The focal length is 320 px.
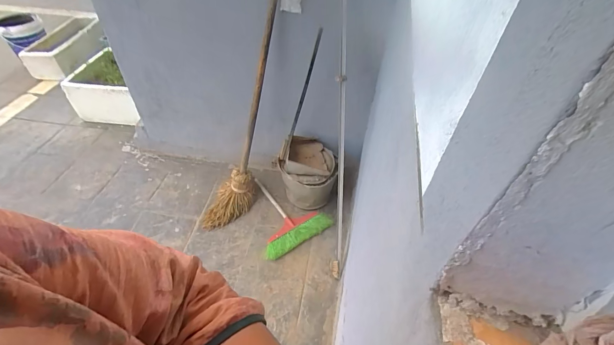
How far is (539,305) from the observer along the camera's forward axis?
0.23 m

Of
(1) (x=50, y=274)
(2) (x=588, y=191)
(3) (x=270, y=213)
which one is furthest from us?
(3) (x=270, y=213)

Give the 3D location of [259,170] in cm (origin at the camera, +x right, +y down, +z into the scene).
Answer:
(-31.3, -1.1, 211.9)

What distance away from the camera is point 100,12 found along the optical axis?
5.273 ft

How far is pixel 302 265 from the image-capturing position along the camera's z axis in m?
1.56

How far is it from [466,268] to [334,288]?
4.299 ft

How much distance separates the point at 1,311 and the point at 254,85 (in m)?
1.46

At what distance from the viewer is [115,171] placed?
83.12 inches

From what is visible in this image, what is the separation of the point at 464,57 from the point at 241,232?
60.67 inches

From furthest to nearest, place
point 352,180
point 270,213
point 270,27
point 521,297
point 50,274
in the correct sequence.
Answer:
point 352,180
point 270,213
point 270,27
point 521,297
point 50,274

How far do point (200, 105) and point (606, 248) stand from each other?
1.88 meters

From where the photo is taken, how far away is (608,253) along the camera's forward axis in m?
0.18

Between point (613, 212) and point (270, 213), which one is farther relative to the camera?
point (270, 213)

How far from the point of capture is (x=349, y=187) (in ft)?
6.44

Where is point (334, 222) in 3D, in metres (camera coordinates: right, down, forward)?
(0.151, 0.278, 1.760)

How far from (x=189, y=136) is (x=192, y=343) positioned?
1941 millimetres

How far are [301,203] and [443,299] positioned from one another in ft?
4.94

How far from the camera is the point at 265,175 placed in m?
2.10

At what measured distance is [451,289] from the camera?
259 mm

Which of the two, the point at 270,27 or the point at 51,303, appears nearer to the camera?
the point at 51,303

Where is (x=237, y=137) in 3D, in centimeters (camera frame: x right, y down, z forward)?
(-41.9, -21.1, 191.7)

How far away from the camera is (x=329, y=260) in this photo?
5.134 feet
